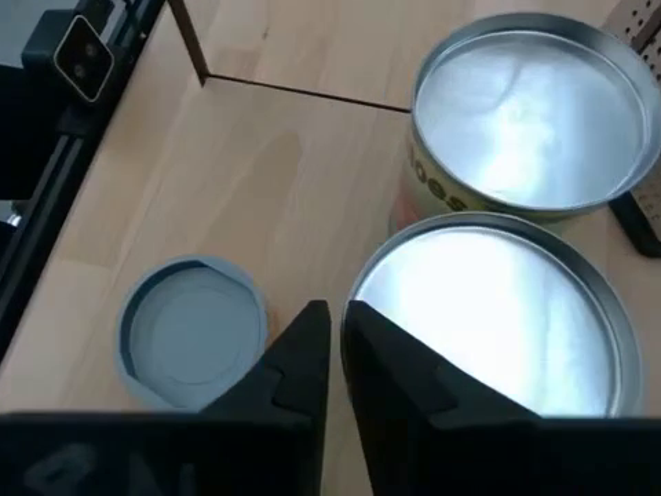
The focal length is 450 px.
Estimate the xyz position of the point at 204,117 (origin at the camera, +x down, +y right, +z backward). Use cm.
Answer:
(-7.5, -7.2, -25.1)

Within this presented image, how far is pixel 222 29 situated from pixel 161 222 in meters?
0.184

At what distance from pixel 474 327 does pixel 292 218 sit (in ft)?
0.450

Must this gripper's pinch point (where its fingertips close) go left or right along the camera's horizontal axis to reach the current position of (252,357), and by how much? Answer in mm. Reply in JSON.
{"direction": "left", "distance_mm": 33}

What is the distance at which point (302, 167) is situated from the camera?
0.780ft

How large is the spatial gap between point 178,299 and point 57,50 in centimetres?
19.3

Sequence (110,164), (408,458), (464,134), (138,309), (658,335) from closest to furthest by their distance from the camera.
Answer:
1. (408,458)
2. (464,134)
3. (138,309)
4. (658,335)
5. (110,164)

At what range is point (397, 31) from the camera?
322mm

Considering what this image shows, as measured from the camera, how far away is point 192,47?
0.781 ft

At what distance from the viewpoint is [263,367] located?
69 millimetres

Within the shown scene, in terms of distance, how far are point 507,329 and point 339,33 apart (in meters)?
0.281

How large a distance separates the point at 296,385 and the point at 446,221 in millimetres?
67

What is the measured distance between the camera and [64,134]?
302 mm

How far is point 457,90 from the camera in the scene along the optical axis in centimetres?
13.4

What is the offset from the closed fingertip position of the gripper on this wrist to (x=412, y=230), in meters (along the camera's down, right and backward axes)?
(-0.023, 0.018, -0.004)

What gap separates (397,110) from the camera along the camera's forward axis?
0.813 ft

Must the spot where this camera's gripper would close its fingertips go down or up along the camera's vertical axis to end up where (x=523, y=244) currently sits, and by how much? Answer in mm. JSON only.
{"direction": "up", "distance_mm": 19}

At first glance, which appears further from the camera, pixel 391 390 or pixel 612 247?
pixel 612 247

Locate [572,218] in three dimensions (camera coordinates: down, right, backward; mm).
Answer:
(-8, 64, -123)

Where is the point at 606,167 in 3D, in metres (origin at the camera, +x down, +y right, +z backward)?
(-0.021, 0.072, -0.122)

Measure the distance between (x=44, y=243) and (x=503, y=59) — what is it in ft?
0.930

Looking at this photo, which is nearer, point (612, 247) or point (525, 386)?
point (525, 386)

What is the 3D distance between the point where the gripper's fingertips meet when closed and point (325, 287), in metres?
0.105

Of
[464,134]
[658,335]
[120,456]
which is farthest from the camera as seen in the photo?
[658,335]

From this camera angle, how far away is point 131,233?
0.916 ft

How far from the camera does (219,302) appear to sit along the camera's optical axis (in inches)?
7.24

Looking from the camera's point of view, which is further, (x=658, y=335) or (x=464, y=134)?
(x=658, y=335)
